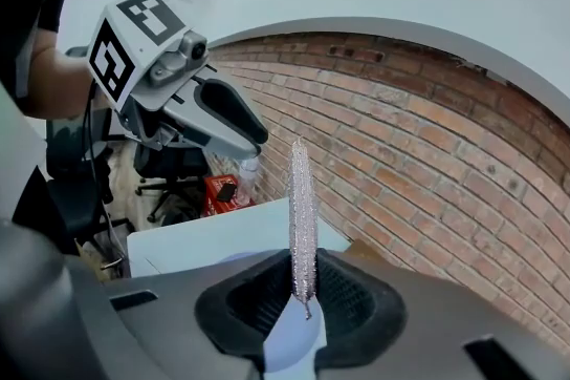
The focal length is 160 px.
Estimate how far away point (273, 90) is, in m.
0.766
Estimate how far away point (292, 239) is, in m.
0.103
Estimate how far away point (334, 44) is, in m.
0.532
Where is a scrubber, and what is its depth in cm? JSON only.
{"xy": [301, 210], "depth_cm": 11.0}
